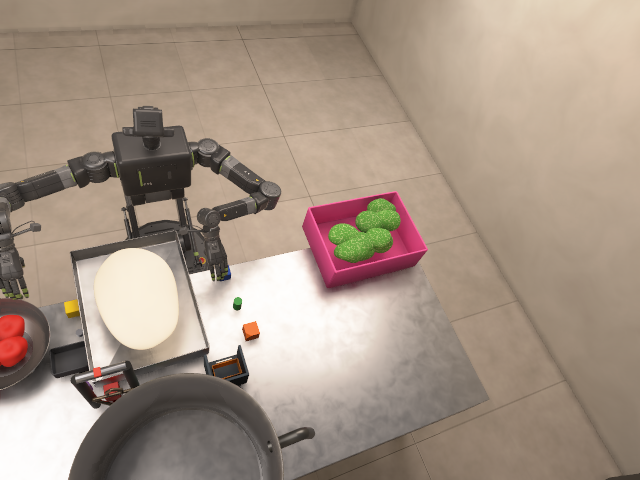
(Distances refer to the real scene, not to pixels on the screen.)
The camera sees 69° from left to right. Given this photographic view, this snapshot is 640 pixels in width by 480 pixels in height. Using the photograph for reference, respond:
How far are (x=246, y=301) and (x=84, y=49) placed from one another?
9.711ft

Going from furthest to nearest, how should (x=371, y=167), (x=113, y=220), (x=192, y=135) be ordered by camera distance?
1. (x=371, y=167)
2. (x=192, y=135)
3. (x=113, y=220)

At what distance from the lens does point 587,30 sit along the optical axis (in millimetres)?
2505

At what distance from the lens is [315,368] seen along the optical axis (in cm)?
190.9

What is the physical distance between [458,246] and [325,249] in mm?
1796

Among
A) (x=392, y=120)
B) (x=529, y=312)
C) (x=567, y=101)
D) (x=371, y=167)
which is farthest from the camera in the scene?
(x=392, y=120)

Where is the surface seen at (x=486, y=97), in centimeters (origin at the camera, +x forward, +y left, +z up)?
(326.4, -116.7, 99.9)

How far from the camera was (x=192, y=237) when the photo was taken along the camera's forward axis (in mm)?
2649

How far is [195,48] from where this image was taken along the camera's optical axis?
158.84 inches

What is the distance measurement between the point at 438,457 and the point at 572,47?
95.85 inches

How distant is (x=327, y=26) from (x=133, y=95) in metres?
2.084

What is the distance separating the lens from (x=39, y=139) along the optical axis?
320.7cm

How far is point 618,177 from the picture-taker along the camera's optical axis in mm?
2508

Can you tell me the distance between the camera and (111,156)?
1.836m

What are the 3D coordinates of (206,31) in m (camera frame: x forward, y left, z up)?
(4.184, 1.020, 1.873)

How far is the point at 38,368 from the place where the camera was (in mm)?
1688

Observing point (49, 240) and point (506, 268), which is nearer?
point (49, 240)

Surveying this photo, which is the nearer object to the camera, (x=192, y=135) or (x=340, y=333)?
(x=340, y=333)

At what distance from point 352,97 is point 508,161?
1.561m

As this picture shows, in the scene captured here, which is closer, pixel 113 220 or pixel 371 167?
pixel 113 220

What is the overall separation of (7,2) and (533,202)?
4.059 metres

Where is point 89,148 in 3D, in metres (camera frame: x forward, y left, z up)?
(3.257, 1.612, 0.640)

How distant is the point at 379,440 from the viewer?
1814 mm
